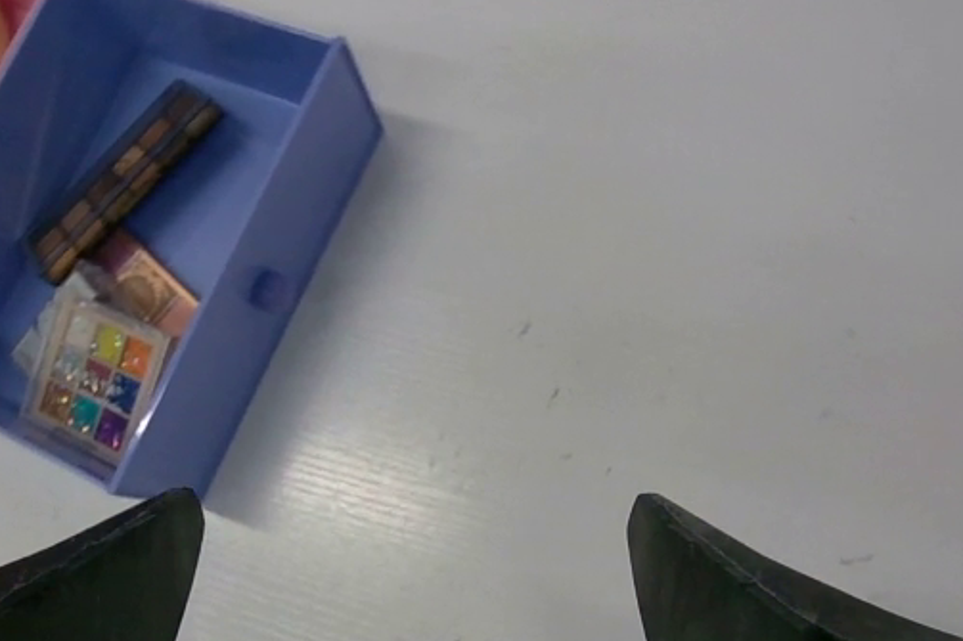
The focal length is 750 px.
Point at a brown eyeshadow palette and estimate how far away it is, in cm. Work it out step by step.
Location: (182, 117)
Endpoints: (41, 262), (203, 94)
Size in the image = √((203 - 41)² + (262 - 94)²) = 233 px
Actual size ≈ 12.4 cm
Distance = focal length · actual size / size in the image = 750 · 12.4 / 233 = 39.9 cm
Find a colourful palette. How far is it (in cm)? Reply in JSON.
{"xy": [102, 360], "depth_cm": 37.4}
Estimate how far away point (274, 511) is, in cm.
37.4
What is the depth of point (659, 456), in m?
0.344
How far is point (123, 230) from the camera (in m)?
0.411
